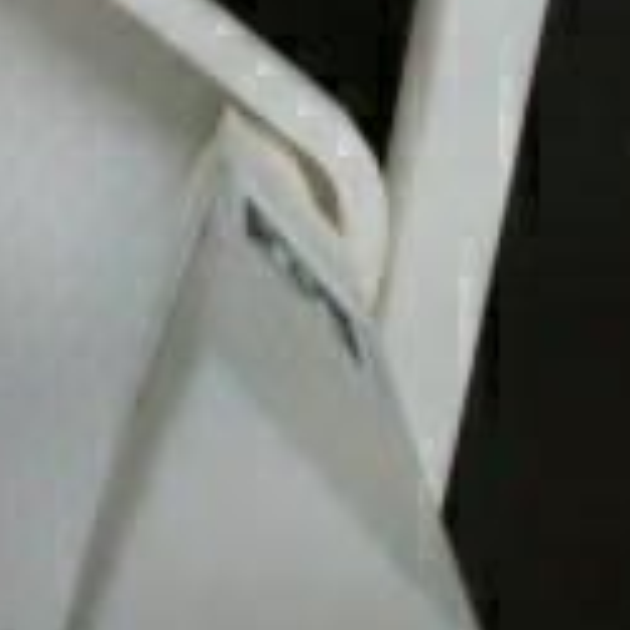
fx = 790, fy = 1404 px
Between point (496,173) and point (551,27), which is at greater depth? Answer in a sentence.
Point (551,27) lies farther out.
What's the depth to point (254,158)? Tell me briefly.
Estimated at 14.4 centimeters.
How far is point (113,284) from me, looking through this camera? Tell me briefly.
18.9 centimeters or so.
how far away is point (390,441) from the camera in this shot
Tell me briefly.
About 9.4 centimeters from the camera.
What is the Euclidean distance between point (390,441) and point (551,27)? Tell me briefly.
Estimated: 11.9 centimeters.
